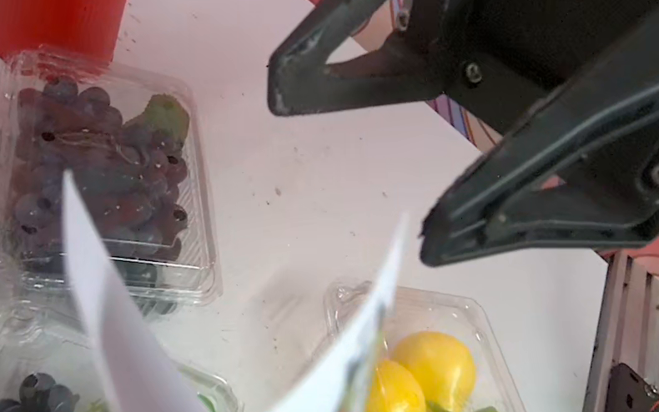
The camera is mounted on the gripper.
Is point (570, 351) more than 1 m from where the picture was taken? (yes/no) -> No.
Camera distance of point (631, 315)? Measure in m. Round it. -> 0.67 m.
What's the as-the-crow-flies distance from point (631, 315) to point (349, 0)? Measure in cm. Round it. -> 65 cm.
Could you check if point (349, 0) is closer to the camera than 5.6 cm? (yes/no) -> No.
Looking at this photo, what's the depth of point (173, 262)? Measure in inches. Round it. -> 13 in.
